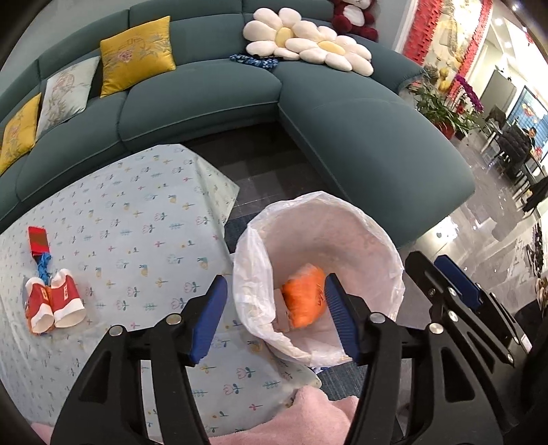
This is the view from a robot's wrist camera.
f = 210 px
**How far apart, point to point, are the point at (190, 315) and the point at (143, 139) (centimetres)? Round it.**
Estimated: 82 centimetres.

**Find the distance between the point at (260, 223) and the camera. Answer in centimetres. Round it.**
Estimated at 28 centimetres.

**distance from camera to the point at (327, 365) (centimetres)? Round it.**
It's about 21 centimetres away.

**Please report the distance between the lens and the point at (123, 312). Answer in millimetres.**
It's 229 millimetres away.

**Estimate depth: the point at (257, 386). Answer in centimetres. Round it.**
It's about 21 centimetres away.

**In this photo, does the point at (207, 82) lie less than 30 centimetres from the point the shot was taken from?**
No

